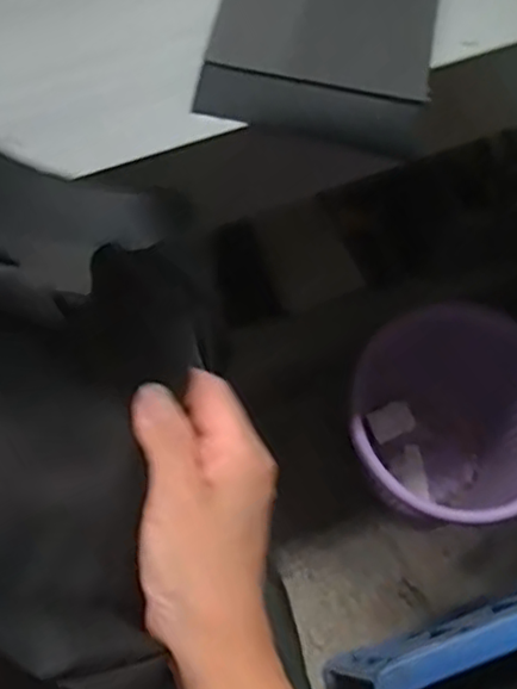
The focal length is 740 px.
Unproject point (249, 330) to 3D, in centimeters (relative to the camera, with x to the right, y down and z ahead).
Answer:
(-1.2, -1.9, 100.6)

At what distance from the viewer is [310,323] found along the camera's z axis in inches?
39.71

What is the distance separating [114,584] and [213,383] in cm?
10.0

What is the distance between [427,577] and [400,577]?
38 mm

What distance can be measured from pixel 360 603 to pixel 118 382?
838 millimetres

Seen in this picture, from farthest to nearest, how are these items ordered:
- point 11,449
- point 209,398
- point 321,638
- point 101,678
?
point 321,638 → point 209,398 → point 11,449 → point 101,678

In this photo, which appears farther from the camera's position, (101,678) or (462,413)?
(462,413)

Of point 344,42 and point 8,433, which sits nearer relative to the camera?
point 8,433

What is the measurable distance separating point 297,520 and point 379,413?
204 millimetres

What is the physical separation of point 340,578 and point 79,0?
837 mm

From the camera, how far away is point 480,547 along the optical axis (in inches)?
44.63

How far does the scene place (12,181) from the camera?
0.347 meters

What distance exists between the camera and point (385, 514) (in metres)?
1.092

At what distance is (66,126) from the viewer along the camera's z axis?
479 mm

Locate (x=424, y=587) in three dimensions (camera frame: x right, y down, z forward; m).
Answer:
(0.241, 0.350, 1.079)

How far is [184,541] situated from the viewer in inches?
12.50

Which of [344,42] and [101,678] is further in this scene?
[344,42]

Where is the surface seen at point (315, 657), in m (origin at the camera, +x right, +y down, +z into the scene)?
(0.080, 0.436, 1.051)

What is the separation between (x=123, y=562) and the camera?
336 mm

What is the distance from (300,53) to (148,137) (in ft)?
0.413

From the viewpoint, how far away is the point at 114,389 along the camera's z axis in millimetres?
346

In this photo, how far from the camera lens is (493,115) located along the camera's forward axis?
23.37 inches

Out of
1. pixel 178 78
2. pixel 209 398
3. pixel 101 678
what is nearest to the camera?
pixel 101 678
